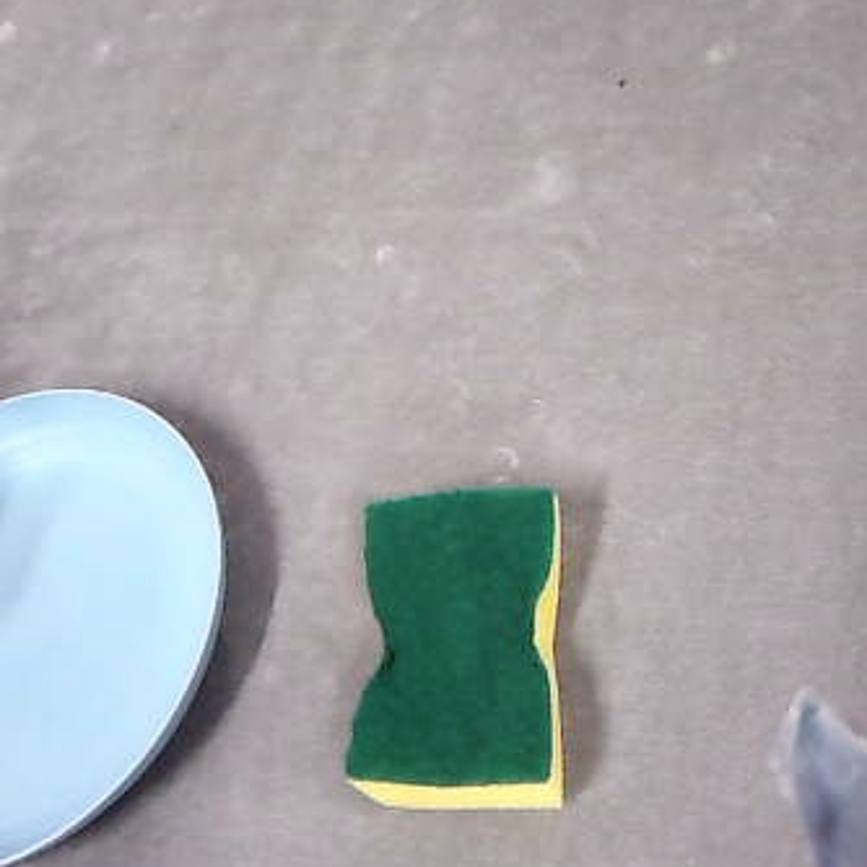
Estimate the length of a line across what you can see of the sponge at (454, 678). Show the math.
True size ≈ 10.2 cm
Endpoints: (454, 491), (454, 808)
Size in the image = 808 - 491 = 317 px
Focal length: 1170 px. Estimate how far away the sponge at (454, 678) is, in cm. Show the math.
Distance from the camera = focal length × true size / size in the image = 1170 × 10.2 / 317 = 37.6 cm
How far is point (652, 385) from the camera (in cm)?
42.5
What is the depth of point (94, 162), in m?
0.591
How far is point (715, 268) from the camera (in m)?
0.438
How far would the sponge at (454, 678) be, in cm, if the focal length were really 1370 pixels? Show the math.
Distance from the camera = focal length × true size / size in the image = 1370 × 10.2 / 317 = 44.1 cm
